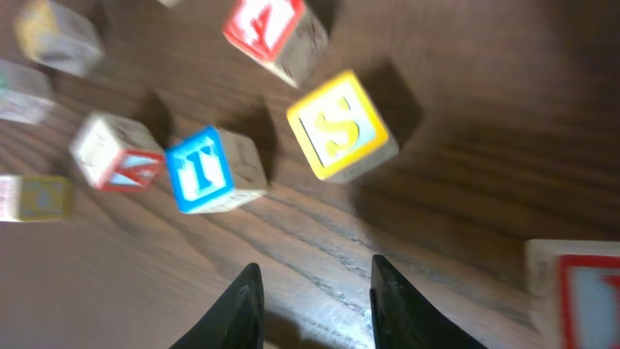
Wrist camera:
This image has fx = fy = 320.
The end effector reaches the cube at (218, 179) with its fingertips after moving 4 centimeters left, 1 centimeter up and 5 centimeters forward.
